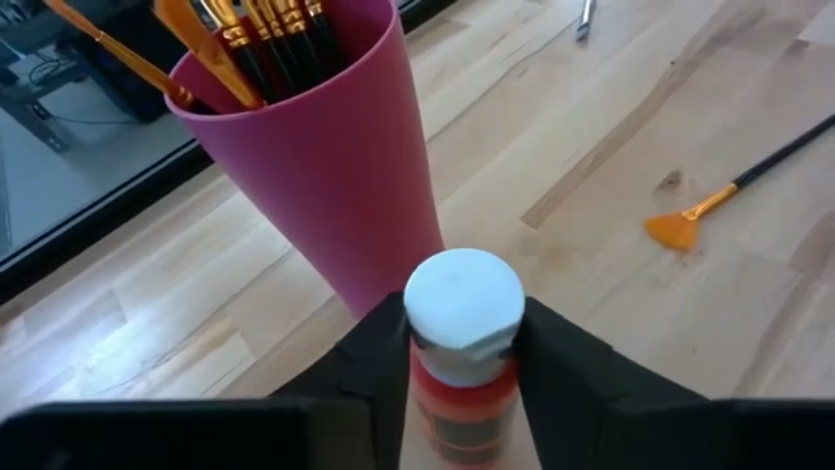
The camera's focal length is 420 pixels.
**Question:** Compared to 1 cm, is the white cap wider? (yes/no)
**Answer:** Yes.

